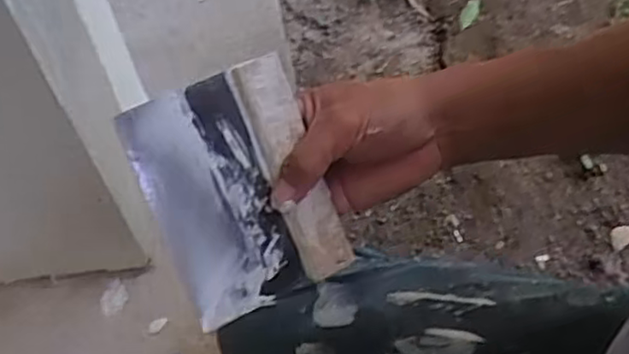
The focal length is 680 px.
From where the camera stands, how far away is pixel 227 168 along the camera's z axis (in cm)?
42.1

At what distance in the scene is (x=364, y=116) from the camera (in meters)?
0.416

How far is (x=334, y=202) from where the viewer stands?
45.0cm

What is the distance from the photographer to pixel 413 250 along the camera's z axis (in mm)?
1051

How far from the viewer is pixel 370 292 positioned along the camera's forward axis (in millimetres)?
572

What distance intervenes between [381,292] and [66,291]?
1.365 feet

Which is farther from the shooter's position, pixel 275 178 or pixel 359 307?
pixel 359 307

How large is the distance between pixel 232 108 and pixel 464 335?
0.842 ft

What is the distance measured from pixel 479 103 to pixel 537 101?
38 millimetres

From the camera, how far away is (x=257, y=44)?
0.998 metres

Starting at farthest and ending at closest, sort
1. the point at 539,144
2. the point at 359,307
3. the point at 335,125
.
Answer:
1. the point at 359,307
2. the point at 539,144
3. the point at 335,125

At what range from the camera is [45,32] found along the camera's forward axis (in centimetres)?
52.6

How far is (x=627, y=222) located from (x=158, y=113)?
2.827 feet

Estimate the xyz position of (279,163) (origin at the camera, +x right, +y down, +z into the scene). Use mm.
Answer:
(-23, -8, 433)

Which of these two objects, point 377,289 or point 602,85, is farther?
point 377,289

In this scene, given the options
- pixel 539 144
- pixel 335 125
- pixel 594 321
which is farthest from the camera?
pixel 594 321

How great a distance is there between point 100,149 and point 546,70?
1.253 feet

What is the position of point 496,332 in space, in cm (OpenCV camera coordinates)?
(13.4, 11.7, 52.5)

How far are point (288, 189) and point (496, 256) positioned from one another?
685 millimetres

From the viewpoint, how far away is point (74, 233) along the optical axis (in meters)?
0.722

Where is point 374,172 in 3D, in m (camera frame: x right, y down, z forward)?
(0.037, -0.003, 0.442)

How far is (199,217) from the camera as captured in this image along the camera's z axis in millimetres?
416
